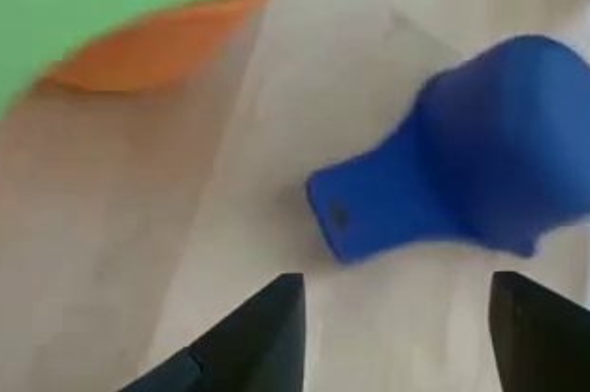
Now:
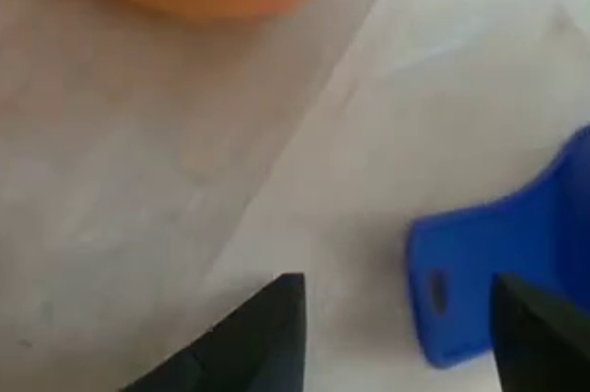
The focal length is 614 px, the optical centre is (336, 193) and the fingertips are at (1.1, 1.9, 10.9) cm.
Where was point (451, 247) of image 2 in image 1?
[342, 189]
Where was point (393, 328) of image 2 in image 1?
[312, 250]
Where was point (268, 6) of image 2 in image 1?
[182, 71]
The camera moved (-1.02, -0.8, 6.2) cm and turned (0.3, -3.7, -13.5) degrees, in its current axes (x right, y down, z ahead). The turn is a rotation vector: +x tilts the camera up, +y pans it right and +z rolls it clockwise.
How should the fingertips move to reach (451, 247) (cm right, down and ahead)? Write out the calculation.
Same point in image 1: (342, 189)
Lens distortion: small
Corrected for the turn = (342, 189) rotated by (-0.3, 3.7, 13.5) degrees = (382, 198)
Disparity in x = 382 − 451 = -69 px
Pixels from centre = 382 − 336 = 46 px
Depth = (focal length × move right − pixels from centre × move ahead) / disparity = (614 × (-1.02) − 46 × 6.2) / (-69) = (-626.28 − 285.2) / (-69) = -911.48 / (-69) = 13.2 cm
Right of the camera = (x − centre x) × depth / focal length = (451 − 336) × 13.2 / 614 = 2.5 cm
Down from the camera = (y − centre y) × depth / focal length = (247 − 193) × 13.2 / 614 = 1.2 cm
Offset = (right, down, depth) − fingertips = (2.5, 1.2, 13.2) − (1.1, 1.9, 10.9) = (1.4, -0.7, 2.3) cm
Between the fingers? no
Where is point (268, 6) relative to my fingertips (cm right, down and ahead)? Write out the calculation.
Same point in image 1: (182, 71)
Lens distortion: small
Corrected for the turn = (182, 71) rotated by (-0.3, 3.7, 13.5) degrees = (255, 48)
Disparity in y = 48 − 6 = 42 px
Pixels from centre = 48 − 193 = -145 px
Depth = (focal length × move down − pixels from centre × move ahead) / disparity = (614 × (-0.8) − (-145) × 6.2) / 42 = (-491.2 − (-899)) / 42 = 407.8 / 42 = 9.7 cm
Right of the camera = (x − centre x) × depth / focal length = (268 − 336) × 9.7 / 614 = -1.1 cm
Down from the camera = (y − centre y) × depth / focal length = (6 − 193) × 9.7 / 614 = -3.0 cm
Offset = (right, down, depth) − fingertips = (-1.1, -3.0, 9.7) − (1.1, 1.9, 10.9) = (-2.2, -4.9, -1.2) cm
Between the fingers? no
